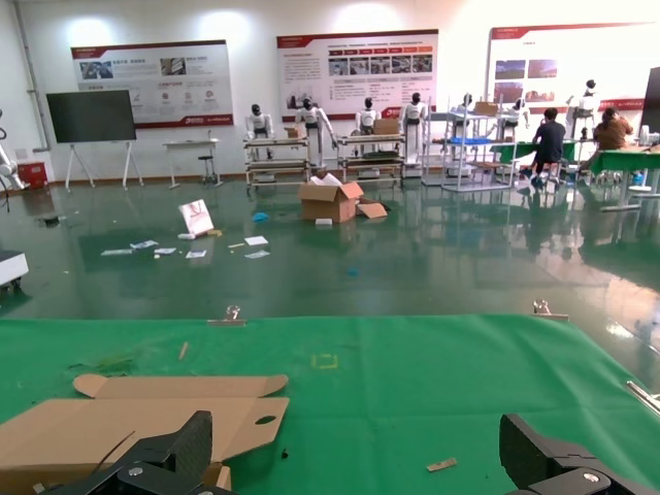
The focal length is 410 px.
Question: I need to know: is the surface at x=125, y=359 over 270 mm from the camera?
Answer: yes

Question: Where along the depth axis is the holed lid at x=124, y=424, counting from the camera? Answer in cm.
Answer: Depth: 46.9 cm.

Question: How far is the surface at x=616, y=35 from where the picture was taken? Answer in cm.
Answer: 591.9 cm, roughly.

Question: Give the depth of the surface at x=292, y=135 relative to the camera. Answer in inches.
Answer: Roughly 257.9 in from the viewpoint.

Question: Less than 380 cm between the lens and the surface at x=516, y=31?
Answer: no

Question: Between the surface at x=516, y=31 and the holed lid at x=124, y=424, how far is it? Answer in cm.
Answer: I get 731.1 cm.

